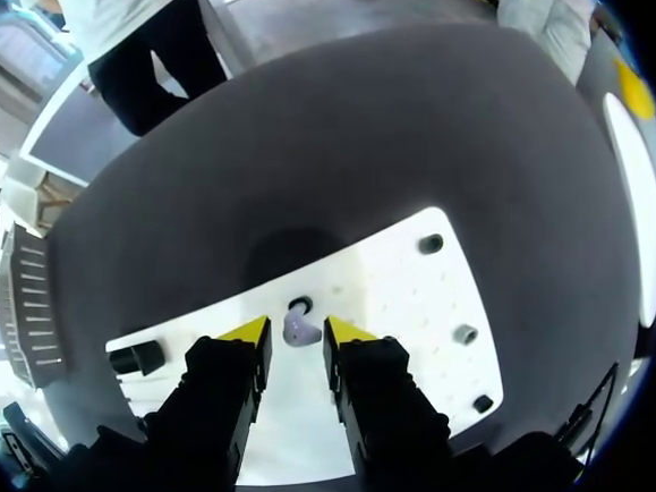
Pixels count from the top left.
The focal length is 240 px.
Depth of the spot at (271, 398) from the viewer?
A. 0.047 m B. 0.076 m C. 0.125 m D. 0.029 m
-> C
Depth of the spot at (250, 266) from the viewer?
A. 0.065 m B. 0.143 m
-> B
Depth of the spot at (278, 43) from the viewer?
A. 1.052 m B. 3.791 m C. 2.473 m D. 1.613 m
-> A
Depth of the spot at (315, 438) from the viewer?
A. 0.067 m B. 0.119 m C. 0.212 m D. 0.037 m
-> B
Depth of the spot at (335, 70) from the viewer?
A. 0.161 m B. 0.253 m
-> A
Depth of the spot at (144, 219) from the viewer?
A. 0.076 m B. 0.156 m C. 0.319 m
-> B
